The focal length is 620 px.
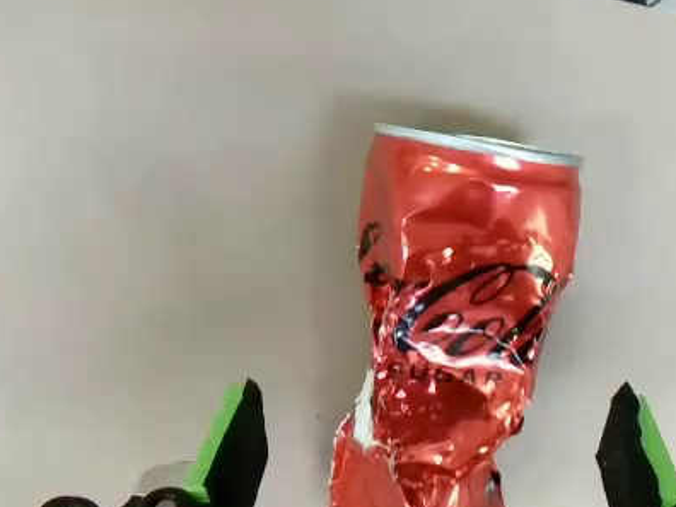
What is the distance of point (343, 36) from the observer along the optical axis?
0.534 feet

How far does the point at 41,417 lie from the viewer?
0.192m

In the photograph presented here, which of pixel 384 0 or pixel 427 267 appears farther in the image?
pixel 384 0

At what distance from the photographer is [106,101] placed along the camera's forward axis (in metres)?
0.167

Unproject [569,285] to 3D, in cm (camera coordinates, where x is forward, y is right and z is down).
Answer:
(18.1, 7.1, 1.0)

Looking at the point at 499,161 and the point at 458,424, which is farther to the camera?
the point at 458,424

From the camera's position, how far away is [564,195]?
126 mm

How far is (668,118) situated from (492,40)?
0.061 m

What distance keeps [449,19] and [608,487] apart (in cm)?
12.9

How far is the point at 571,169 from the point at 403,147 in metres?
0.037

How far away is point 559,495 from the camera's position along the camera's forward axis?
20.1 centimetres

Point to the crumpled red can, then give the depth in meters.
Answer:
(454, 347), 0.138 meters

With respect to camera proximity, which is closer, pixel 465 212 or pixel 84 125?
pixel 465 212

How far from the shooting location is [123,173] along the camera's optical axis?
0.172 m

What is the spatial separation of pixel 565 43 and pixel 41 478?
0.227m

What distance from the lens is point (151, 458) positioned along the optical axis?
19.5 cm

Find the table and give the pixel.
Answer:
(46,178)

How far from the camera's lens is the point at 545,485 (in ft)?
0.655

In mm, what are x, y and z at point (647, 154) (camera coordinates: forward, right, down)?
(171, 94, -30)
